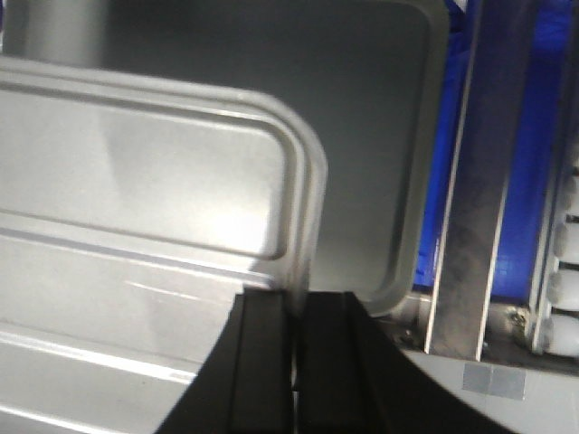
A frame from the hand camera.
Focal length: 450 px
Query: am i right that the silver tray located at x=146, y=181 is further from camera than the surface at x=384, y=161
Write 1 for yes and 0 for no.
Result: 0
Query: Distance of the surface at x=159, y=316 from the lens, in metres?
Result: 0.146
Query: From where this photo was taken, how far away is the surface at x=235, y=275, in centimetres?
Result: 13.1
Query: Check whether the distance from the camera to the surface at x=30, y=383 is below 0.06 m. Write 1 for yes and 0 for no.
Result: 0
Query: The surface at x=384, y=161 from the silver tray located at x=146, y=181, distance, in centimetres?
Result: 23.9
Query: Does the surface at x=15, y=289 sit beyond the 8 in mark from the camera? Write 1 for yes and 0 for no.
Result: 0
